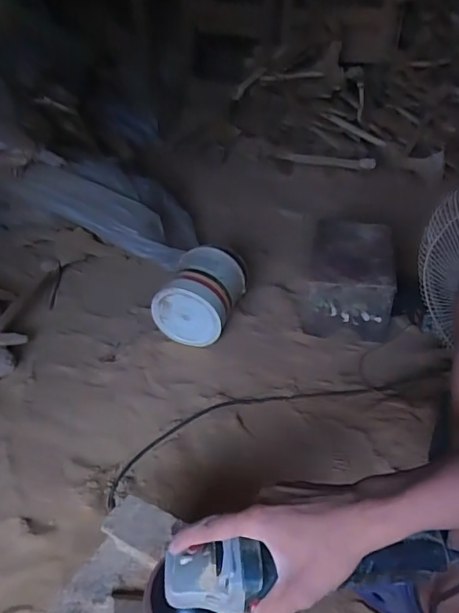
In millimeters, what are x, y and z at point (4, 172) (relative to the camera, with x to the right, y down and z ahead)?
(-590, -351, 1241)

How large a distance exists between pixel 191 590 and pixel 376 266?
2.924 ft

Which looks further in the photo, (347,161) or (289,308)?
(347,161)

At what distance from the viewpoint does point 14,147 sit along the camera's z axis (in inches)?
47.58

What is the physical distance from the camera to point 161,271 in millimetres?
1357

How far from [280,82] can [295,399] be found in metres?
1.195

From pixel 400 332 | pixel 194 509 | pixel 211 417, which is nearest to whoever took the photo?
pixel 194 509

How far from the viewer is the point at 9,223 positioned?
54.29 inches

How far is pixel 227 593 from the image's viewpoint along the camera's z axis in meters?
0.388

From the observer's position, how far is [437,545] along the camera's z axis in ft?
1.371

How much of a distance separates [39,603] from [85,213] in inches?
36.30

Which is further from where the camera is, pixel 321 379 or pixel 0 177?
pixel 0 177

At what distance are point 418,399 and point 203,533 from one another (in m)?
0.710

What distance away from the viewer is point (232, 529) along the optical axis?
40.0 cm

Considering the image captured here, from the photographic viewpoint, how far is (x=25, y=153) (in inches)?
48.24

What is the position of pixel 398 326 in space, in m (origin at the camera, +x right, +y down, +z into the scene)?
(0.441, 0.053, 1.235)

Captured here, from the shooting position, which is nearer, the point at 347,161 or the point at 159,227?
the point at 159,227

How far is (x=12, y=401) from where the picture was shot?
1.001 meters

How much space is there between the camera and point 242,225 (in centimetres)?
168.7

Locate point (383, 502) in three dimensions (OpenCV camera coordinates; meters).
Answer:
(0.122, 0.156, 0.376)

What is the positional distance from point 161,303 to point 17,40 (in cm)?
93.6

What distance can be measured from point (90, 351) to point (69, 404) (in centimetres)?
17.0

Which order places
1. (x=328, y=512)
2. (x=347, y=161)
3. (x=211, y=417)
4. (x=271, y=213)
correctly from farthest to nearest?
(x=347, y=161), (x=271, y=213), (x=211, y=417), (x=328, y=512)
